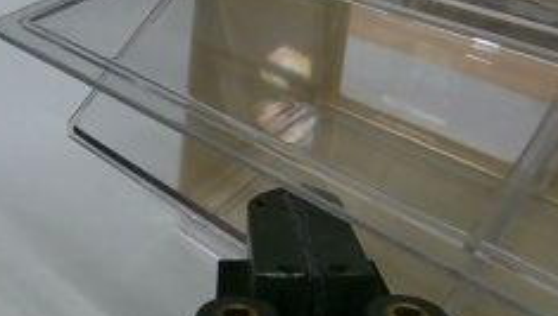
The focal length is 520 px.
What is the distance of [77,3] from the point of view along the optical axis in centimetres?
17.6

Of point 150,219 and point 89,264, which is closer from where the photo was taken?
point 89,264

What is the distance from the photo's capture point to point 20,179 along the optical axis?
0.26m

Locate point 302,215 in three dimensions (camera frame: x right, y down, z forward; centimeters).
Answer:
(0.5, 1.2, 11.1)

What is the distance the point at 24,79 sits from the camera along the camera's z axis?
0.34 meters

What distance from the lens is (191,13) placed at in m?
0.20

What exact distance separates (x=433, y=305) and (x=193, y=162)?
6.97 inches

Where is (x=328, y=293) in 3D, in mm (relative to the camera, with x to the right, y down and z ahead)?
(8, 22, 82)

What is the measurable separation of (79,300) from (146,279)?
0.03m

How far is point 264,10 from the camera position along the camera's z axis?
21.2 centimetres

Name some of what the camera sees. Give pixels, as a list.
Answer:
- drawer [359, 165]

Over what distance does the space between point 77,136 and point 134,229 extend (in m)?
0.09

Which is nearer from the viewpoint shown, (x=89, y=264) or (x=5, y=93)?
(x=89, y=264)

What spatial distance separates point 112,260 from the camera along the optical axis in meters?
0.22

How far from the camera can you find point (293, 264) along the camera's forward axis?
0.279 ft

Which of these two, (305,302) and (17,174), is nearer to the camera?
(305,302)

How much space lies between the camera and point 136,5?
18.8 cm
